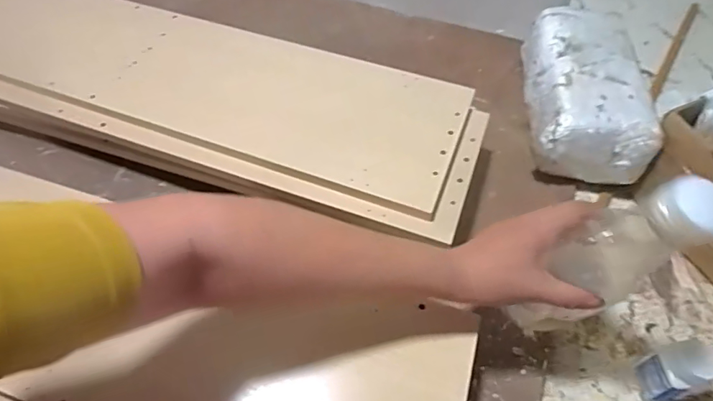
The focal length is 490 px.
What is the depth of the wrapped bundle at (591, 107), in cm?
63.4
